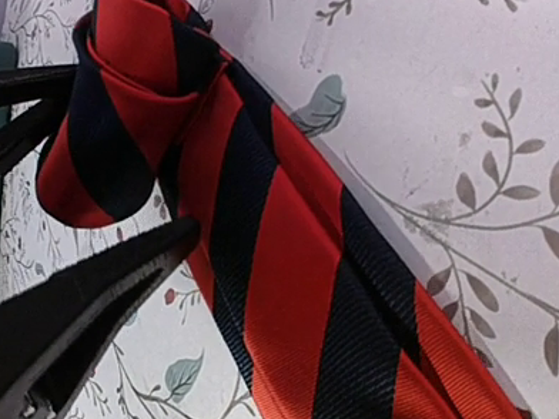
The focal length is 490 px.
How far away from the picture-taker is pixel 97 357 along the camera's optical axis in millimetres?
120

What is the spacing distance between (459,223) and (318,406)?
0.167 ft

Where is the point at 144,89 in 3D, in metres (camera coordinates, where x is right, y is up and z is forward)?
(-0.034, 0.031, 0.119)

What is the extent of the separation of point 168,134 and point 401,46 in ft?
0.222

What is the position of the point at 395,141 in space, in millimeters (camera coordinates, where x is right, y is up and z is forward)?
(26, 15, 105)

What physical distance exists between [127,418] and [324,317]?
5.74 inches

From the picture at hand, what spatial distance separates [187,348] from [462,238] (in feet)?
0.357

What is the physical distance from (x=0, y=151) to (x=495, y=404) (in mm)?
157

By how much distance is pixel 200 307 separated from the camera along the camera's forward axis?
0.159 m

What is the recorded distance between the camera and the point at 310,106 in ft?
0.406

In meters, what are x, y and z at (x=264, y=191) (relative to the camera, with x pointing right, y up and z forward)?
(-0.004, 0.004, 0.120)

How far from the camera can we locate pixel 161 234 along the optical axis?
114 mm

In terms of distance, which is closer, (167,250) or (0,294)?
(167,250)

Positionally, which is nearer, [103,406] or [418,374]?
[418,374]

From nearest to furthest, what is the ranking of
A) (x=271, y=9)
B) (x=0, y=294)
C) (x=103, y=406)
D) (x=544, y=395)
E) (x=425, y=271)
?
(x=544, y=395) → (x=425, y=271) → (x=271, y=9) → (x=103, y=406) → (x=0, y=294)

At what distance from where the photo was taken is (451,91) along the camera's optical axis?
94mm

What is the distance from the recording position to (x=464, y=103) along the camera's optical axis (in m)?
0.092

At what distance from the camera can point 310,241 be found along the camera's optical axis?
0.110 m

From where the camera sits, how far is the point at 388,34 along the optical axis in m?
0.106

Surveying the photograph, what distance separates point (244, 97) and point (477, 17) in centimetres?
6.5

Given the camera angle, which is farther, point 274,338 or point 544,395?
point 274,338

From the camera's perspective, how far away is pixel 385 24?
0.106 m

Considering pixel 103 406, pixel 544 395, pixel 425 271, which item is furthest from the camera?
pixel 103 406
